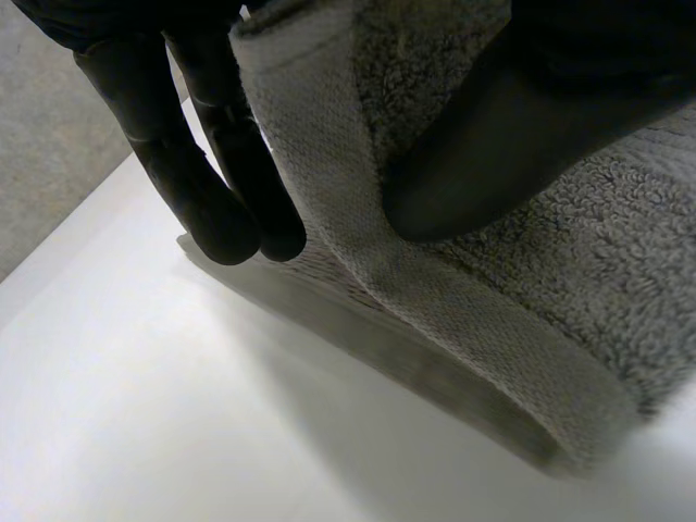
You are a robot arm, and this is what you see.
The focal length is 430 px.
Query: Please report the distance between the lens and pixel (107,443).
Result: 222 millimetres.
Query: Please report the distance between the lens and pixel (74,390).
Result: 271 millimetres.
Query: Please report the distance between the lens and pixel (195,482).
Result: 174 millimetres.
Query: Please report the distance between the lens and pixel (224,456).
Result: 175 millimetres.
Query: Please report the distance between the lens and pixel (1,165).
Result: 488 millimetres.
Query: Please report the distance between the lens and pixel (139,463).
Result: 199 millimetres.
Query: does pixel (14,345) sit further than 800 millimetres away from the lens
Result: No.
